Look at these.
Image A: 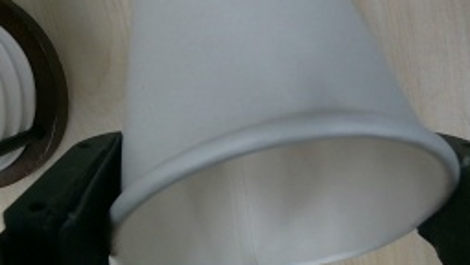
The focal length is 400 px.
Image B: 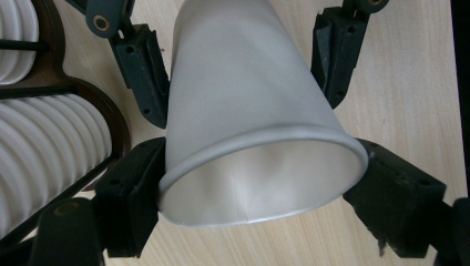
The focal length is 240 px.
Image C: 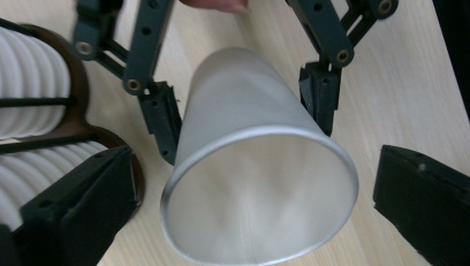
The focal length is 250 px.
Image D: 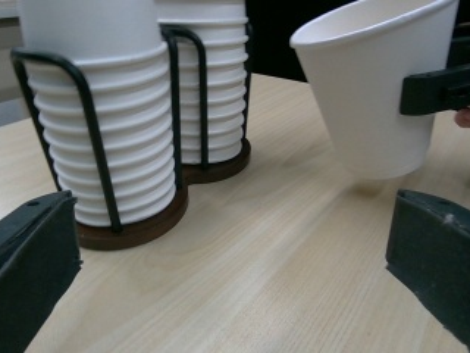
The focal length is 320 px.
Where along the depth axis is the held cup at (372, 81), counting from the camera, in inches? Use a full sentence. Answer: The held cup at (372, 81) lies at roughly 7.7in from the camera.
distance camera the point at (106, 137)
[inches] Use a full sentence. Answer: The distance between the lens and the point at (106, 137) is 7.2in.
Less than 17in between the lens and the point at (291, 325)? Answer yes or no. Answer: Yes
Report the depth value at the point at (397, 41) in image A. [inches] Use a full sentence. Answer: The point at (397, 41) in image A has a depth from the camera of 7.4in.
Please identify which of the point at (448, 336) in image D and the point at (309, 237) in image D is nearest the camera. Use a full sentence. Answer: Weighing the point at (448, 336) in image D against the point at (309, 237) in image D for camera distance, the nearer is the point at (448, 336) in image D.
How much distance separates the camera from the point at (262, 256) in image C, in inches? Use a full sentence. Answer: The point at (262, 256) in image C sits 4.5in from the camera.
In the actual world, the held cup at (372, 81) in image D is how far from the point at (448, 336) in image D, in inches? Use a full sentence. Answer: The held cup at (372, 81) in image D and the point at (448, 336) in image D sit about 5.6in from each other.
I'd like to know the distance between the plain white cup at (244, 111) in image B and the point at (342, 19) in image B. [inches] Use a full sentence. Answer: The direct distance between the plain white cup at (244, 111) in image B and the point at (342, 19) in image B works out to 2.2in.
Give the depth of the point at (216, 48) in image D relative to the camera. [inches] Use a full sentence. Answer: From the look of it, the point at (216, 48) in image D is 9.5in from the camera.
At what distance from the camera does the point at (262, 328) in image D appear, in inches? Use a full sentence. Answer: The point at (262, 328) in image D lies at roughly 6.8in from the camera.
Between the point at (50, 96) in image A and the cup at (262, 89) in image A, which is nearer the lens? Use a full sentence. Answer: Measured from the camera, the closer of the cup at (262, 89) in image A and the point at (50, 96) in image A is the cup at (262, 89) in image A.
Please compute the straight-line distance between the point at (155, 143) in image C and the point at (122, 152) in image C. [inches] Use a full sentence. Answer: The real-world distance between the point at (155, 143) in image C and the point at (122, 152) in image C is approximately 5.9in.
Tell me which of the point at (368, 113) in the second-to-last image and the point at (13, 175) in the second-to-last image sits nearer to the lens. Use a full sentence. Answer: Looking at the point at (368, 113) in the second-to-last image and the point at (13, 175) in the second-to-last image, what sits nearer the lens is the point at (13, 175) in the second-to-last image.
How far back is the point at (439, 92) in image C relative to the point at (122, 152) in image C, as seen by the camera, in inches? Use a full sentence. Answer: Taking the point at (122, 152) in image C as the reference, the point at (439, 92) in image C is farther away by 4.4in.
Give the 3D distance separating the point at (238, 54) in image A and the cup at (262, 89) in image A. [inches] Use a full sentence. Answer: From the point at (238, 54) in image A to the cup at (262, 89) in image A it is 0.3in.
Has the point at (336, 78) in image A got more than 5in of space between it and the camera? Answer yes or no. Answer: No
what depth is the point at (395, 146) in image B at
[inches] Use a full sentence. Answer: The photo places the point at (395, 146) in image B at a depth of 8.3in.
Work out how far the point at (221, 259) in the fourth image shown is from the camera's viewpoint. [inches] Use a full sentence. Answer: The camera sees the point at (221, 259) in the fourth image shown at a depth of 8.4in.
